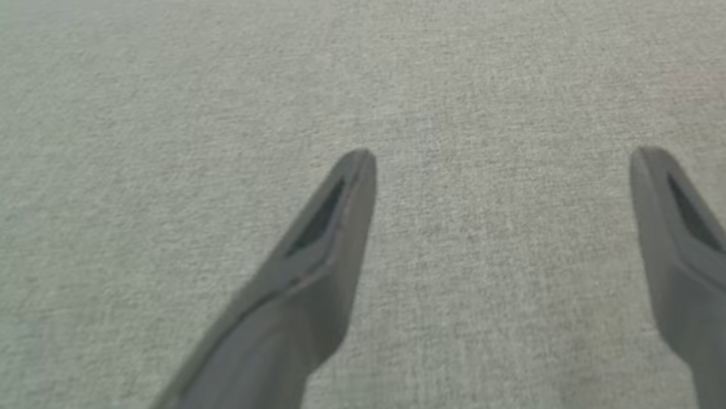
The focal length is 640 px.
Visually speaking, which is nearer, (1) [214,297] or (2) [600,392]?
(2) [600,392]

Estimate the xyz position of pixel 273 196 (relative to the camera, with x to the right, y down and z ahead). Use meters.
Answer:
(-0.028, -0.003, 0.217)

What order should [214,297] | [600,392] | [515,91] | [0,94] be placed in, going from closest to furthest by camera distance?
[600,392] < [214,297] < [515,91] < [0,94]

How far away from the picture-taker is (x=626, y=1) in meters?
0.272

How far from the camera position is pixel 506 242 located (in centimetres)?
18.4

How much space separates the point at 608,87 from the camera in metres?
0.225

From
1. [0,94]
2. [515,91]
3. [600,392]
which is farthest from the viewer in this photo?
[0,94]

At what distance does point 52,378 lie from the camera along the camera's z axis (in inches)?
7.30

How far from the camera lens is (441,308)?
17.4cm

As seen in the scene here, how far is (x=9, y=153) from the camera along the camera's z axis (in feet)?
0.873

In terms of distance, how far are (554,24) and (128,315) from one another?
0.199 m

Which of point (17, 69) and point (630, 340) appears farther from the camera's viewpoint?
point (17, 69)

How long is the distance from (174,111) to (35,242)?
70 millimetres

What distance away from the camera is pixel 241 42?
30.5cm

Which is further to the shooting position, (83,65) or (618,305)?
(83,65)

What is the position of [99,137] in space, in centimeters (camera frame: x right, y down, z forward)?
(-9.8, -2.6, 26.2)

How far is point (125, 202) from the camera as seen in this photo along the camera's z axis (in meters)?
0.229

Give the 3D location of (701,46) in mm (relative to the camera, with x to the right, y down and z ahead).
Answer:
(138, -65, 235)

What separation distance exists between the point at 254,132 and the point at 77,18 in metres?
0.184

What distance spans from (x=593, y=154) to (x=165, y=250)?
139 millimetres

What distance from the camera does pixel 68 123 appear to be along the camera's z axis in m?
0.274

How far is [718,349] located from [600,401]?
8.5 cm

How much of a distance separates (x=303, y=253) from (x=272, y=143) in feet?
0.503
